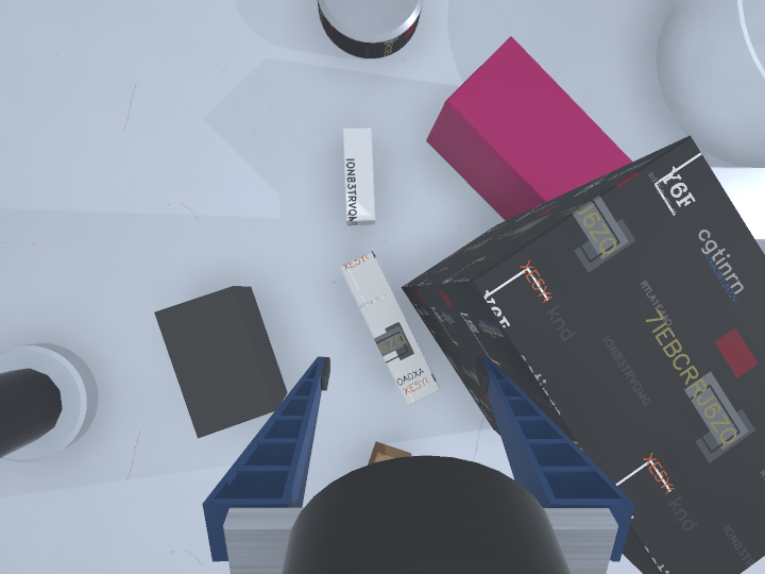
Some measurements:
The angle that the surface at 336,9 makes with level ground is 1 deg.
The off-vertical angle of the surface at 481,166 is 0 deg.
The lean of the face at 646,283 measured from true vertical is 90 deg.
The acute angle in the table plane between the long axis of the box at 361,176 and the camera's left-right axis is 88 deg.
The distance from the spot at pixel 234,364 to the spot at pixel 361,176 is 6.7 inches.
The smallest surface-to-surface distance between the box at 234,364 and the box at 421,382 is 2.9 inches.
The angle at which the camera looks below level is 86 deg.
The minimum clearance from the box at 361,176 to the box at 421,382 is 1.1 inches.
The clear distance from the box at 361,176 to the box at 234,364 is 3.7 inches.
